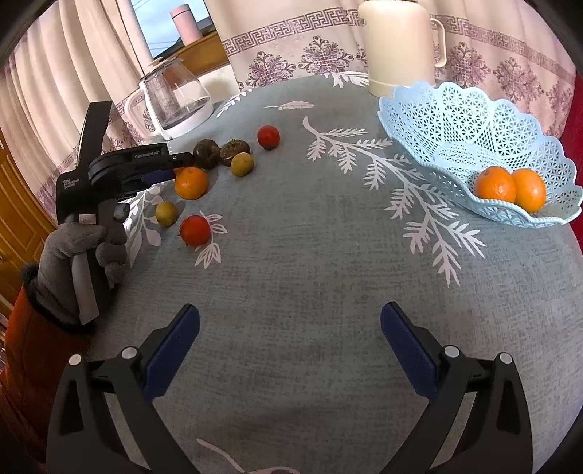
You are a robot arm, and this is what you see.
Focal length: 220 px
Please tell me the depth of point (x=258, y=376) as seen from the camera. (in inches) 4.3
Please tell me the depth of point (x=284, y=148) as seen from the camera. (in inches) 9.9
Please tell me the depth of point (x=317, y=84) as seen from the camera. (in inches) 15.1
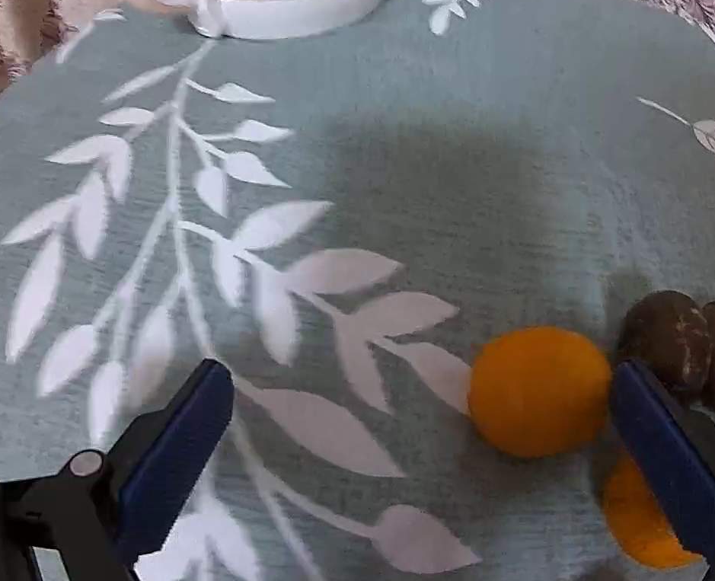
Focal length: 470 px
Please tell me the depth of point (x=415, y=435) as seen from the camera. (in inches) 5.1
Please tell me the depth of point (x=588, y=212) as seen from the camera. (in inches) 6.9
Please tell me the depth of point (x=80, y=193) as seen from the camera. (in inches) 6.8
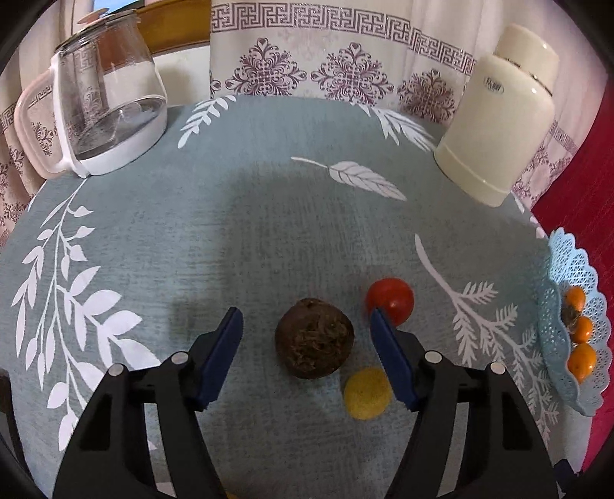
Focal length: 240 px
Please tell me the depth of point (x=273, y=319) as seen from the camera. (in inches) 5.1
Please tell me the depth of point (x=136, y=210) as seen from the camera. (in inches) 6.4
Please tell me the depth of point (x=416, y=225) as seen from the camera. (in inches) 7.1
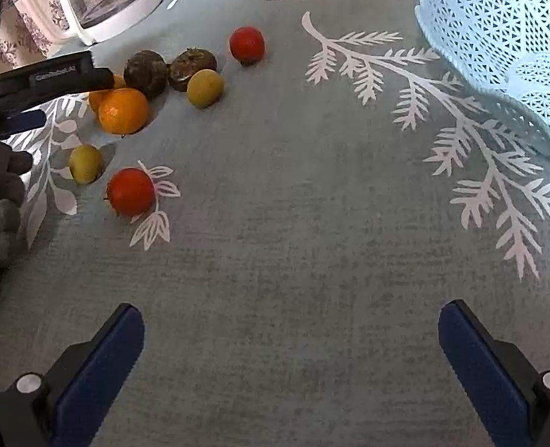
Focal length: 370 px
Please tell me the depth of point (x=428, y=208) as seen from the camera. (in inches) 5.9
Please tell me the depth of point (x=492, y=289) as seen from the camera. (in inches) 4.8
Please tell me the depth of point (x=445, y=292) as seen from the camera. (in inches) 5.0
